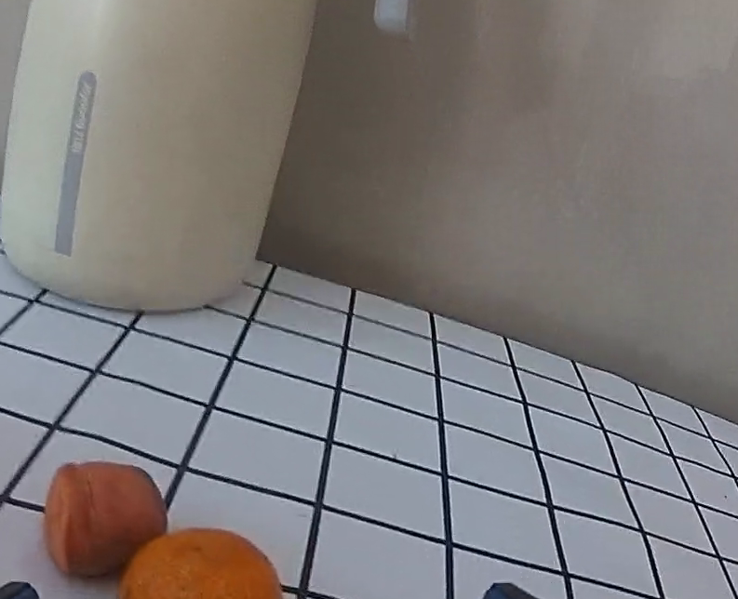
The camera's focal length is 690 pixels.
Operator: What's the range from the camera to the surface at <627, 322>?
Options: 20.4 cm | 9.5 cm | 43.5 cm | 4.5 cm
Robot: 43.5 cm
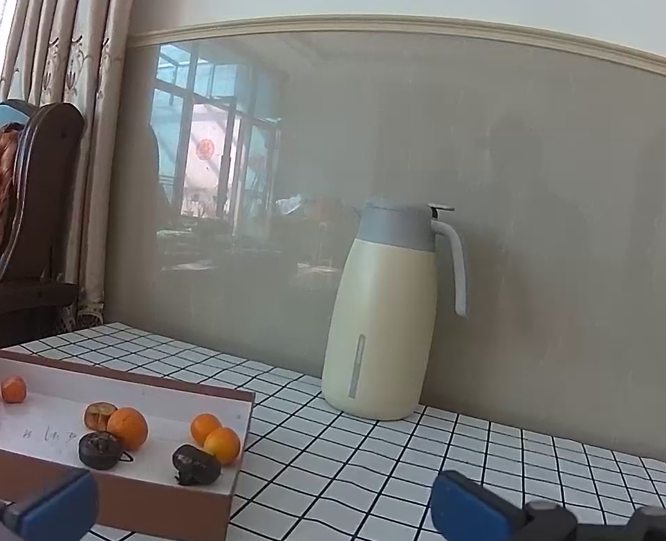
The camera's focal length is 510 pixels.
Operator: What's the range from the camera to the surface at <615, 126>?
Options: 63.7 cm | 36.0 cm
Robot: 63.7 cm
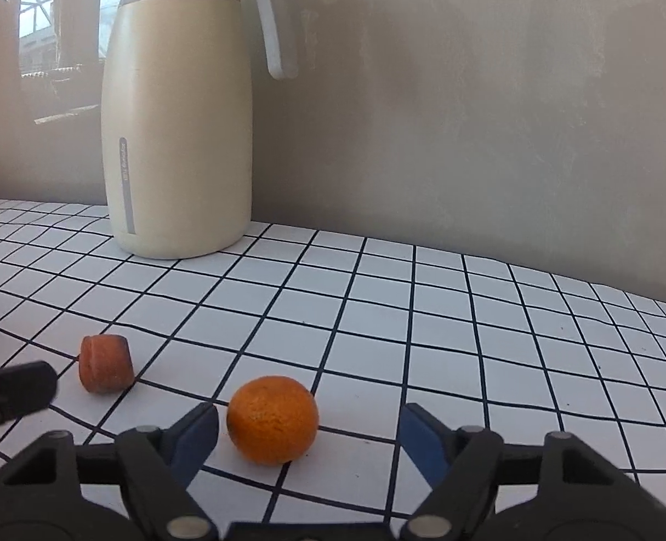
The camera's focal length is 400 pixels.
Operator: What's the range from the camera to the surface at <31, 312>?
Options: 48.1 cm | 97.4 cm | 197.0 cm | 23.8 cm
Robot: 23.8 cm
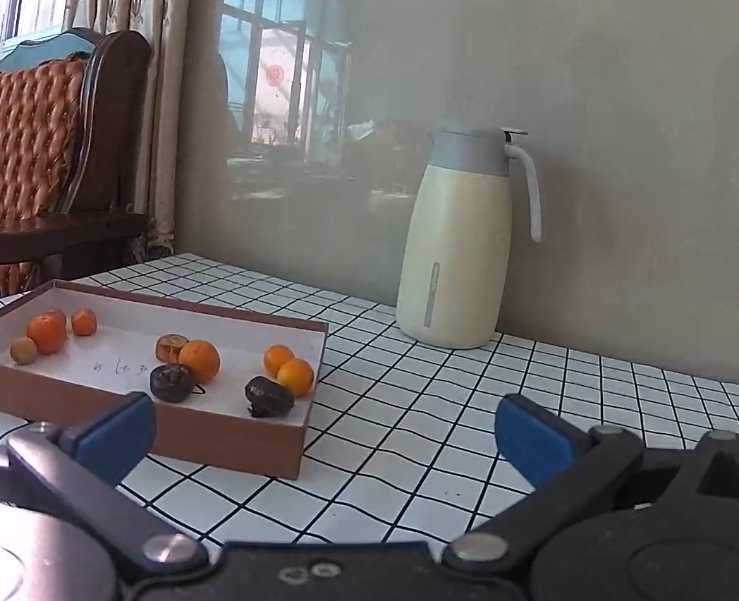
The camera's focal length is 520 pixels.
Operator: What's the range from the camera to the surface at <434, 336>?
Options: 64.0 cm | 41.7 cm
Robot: 64.0 cm
